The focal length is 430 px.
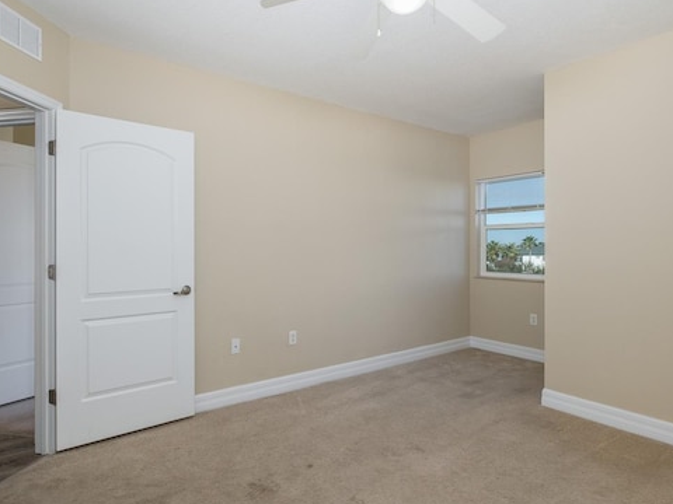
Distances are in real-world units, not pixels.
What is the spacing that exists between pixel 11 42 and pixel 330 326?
10.1 ft

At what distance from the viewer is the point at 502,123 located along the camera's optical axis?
476cm

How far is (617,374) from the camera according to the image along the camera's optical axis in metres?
3.11

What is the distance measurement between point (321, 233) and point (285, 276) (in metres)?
0.55

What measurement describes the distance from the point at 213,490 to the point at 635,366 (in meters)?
2.80

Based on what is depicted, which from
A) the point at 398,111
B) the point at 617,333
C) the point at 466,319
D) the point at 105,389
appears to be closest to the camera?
the point at 105,389

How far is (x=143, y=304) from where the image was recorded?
8.96 ft

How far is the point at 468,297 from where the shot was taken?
5333 millimetres

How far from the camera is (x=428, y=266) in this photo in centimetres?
485

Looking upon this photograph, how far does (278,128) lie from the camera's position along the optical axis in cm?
358

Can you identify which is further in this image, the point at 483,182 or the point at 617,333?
the point at 483,182

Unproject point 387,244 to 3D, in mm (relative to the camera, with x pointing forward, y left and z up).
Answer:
(4445, -511, 80)

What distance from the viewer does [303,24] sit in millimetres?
2512

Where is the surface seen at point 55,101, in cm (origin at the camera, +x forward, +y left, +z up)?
(244, 170, 91)

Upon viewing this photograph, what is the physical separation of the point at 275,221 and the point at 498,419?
2.24m

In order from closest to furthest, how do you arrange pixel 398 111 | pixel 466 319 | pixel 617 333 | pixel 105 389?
pixel 105 389 < pixel 617 333 < pixel 398 111 < pixel 466 319

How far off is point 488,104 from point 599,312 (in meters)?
2.05

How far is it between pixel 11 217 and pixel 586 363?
4550mm

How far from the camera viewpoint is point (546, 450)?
2.70 metres

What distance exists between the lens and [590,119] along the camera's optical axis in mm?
3186

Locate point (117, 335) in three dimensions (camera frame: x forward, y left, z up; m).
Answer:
(2.62, 1.40, -0.53)

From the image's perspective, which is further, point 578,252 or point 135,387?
point 578,252
